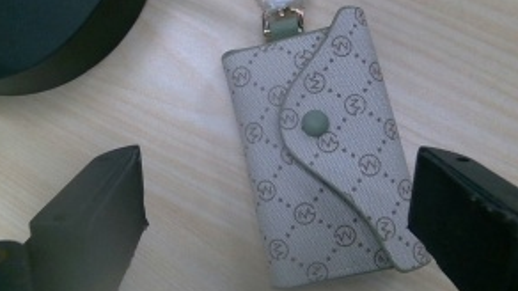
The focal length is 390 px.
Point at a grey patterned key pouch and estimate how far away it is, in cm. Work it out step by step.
Pixel: (325, 157)
Edges: (296, 33), (351, 273)
Apparent size = √((351 - 296)² + (273 - 33)²) = 246 px
Actual size ≈ 10.1 cm
Distance from the camera = focal length · actual size / apparent size = 390 · 10.1 / 246 = 16.0 cm
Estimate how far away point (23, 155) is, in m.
0.192
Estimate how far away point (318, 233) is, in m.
0.153
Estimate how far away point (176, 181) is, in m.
0.182
